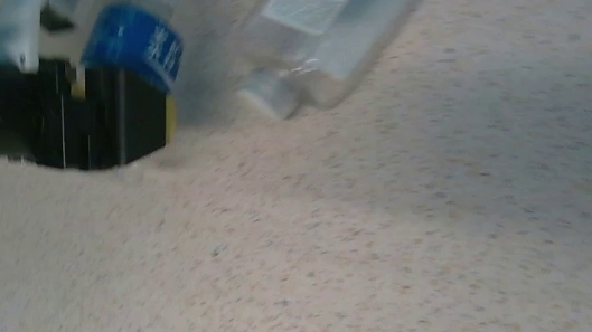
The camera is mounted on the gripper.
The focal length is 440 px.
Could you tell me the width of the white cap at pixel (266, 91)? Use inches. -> 1.1
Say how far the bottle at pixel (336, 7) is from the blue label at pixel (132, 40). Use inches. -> 5.4
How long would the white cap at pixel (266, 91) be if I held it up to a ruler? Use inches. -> 1.6
